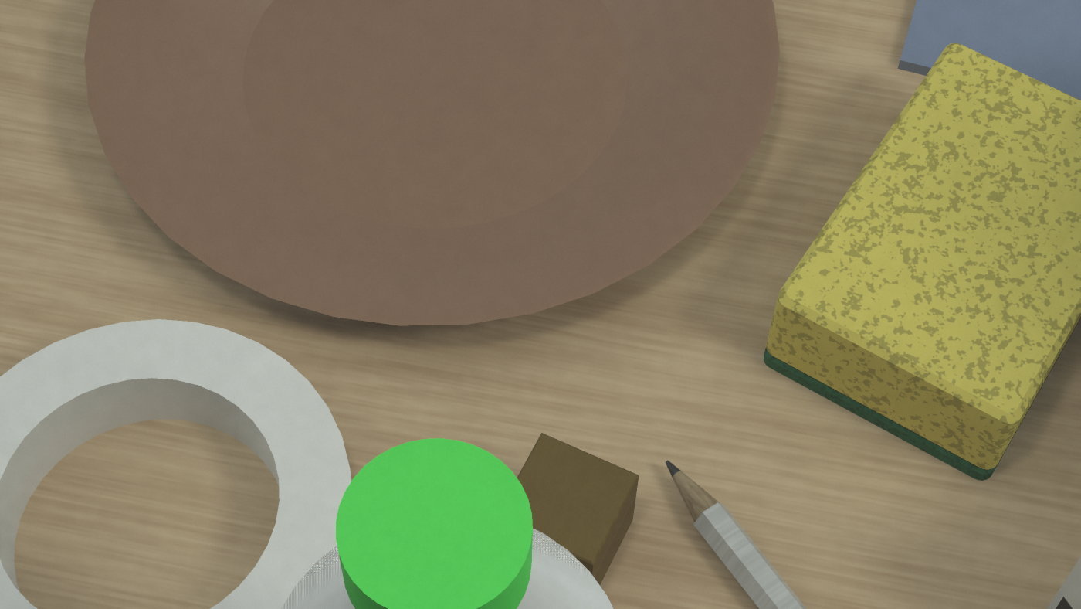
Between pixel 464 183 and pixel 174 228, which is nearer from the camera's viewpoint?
pixel 174 228

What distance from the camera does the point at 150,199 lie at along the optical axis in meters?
0.535

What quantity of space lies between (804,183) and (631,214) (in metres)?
0.063

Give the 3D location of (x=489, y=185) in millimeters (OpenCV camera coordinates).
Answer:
(-16, -37, 563)

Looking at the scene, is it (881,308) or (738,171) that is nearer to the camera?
(881,308)

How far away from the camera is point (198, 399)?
20.00 inches

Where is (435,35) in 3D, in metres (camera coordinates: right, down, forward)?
(-0.035, -0.089, 0.595)

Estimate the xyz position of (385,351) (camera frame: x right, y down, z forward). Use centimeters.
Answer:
(-4.6, 1.4, 53.5)

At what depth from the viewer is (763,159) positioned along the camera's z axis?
1.888 feet

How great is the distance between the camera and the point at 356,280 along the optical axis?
0.529 meters

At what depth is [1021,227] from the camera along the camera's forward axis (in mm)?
517

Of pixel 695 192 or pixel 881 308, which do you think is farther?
pixel 695 192

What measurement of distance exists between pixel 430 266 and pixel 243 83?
0.098 meters

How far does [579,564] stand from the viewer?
13.26 inches

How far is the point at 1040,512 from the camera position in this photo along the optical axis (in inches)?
20.10

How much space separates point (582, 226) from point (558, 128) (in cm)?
4.4

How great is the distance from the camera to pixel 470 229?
1.815ft

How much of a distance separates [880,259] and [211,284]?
7.88 inches

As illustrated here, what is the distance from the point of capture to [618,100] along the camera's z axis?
0.582 meters

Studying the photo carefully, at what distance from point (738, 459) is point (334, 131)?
168mm

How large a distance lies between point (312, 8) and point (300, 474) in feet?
0.607
